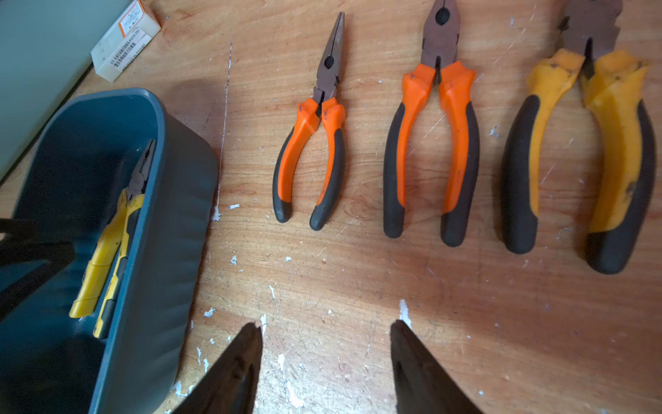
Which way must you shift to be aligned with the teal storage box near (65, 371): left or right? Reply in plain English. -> To reach the teal storage box near (65, 371), the hand has to go left.
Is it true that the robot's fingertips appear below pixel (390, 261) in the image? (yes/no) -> Yes.
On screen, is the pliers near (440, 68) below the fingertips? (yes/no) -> No.
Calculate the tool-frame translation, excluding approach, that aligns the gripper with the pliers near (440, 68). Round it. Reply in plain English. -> The alignment correction needed for the pliers near (440, 68) in the tool frame is 3 inches to the right and 4 inches up.
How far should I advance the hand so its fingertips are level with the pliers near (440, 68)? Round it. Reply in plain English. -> Along the gripper's pointing direction, the pliers near (440, 68) lies ahead of the fingertips by 5 inches.
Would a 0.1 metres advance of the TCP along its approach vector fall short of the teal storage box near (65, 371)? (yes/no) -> No.
